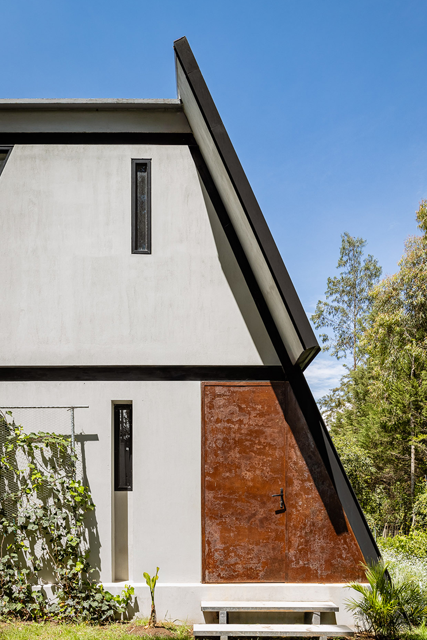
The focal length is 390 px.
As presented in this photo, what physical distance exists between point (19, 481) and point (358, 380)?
62.8 feet

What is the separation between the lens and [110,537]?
427 cm

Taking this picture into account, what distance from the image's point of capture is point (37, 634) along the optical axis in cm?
374

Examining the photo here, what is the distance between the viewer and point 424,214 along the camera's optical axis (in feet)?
39.1

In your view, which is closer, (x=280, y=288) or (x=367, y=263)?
(x=280, y=288)

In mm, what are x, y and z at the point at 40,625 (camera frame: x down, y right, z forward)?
(3060, -1728, 3922)

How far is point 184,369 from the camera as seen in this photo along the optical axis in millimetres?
4558

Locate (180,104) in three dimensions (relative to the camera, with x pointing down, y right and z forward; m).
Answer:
(-2.59, -0.39, 4.79)

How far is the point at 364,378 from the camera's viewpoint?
795 inches

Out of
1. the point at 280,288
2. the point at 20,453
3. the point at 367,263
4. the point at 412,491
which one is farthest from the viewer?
the point at 367,263

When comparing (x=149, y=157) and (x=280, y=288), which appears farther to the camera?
(x=149, y=157)

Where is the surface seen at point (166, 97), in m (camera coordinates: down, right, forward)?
(-2.73, -0.57, 4.89)

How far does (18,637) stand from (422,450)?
1372 cm

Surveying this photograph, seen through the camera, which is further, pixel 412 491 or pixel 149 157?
pixel 412 491

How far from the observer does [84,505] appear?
428 cm

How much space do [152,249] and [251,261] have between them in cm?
119

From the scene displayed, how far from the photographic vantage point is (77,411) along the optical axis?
4.47 metres

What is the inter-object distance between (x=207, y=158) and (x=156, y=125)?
0.82 m

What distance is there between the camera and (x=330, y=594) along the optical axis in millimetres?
4123

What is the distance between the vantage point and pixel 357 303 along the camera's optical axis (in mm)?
23922

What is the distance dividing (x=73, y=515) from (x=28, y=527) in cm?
45

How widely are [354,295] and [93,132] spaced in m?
21.6

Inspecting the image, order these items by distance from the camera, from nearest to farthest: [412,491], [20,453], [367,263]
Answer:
[20,453] < [412,491] < [367,263]
